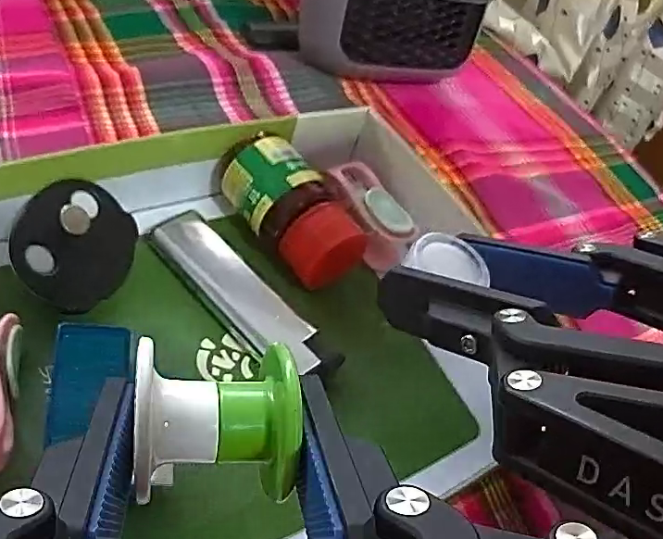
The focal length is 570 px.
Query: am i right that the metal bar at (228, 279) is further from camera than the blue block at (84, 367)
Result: yep
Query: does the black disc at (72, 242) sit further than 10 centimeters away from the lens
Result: yep
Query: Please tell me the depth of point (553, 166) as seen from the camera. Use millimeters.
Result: 325 millimeters
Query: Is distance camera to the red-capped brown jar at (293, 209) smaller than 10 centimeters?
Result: nope
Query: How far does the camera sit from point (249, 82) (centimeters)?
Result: 28.1 centimeters
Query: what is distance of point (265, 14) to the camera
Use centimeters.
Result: 34.7 centimeters
